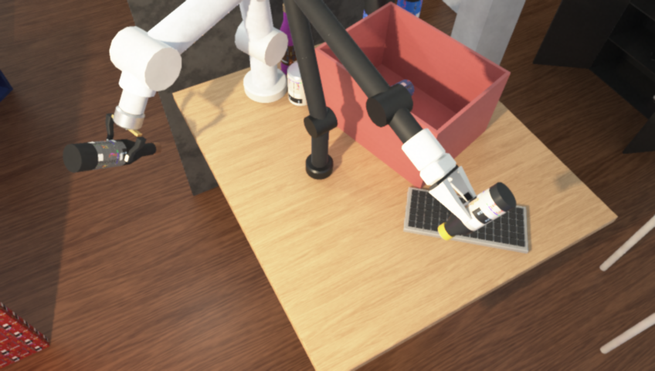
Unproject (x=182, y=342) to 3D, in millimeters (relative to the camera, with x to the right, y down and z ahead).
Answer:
(-570, 616, 1955)

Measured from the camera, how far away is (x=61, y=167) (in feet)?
7.956

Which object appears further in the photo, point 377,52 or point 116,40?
point 377,52

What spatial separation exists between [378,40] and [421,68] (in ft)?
0.500

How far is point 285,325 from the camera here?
6.582ft

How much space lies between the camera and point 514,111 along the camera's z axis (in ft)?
8.996

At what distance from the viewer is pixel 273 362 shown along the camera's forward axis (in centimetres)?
192.2

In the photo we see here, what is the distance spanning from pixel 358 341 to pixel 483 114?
666mm

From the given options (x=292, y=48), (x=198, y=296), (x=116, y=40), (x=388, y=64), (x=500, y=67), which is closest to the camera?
(x=116, y=40)

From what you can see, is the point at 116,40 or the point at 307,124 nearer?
the point at 116,40

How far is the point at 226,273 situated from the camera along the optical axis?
2128mm

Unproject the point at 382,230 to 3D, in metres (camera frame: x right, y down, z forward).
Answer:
(0.136, 0.112, 1.226)

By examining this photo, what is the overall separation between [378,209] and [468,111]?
1.063 ft

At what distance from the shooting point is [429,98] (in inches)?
58.77

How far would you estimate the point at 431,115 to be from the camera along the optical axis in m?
1.453

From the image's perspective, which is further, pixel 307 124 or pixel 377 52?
pixel 377 52

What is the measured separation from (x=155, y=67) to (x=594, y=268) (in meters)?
2.033

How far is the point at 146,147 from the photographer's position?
46.64 inches

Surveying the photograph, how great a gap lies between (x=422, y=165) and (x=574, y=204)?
0.667 meters

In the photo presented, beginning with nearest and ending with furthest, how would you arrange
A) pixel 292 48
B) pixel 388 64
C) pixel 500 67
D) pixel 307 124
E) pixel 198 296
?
pixel 307 124, pixel 500 67, pixel 292 48, pixel 388 64, pixel 198 296

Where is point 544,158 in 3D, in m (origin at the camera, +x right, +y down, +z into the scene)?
(0.603, -0.076, 1.377)

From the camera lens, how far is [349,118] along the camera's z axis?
4.422ft

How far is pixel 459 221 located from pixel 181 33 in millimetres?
689
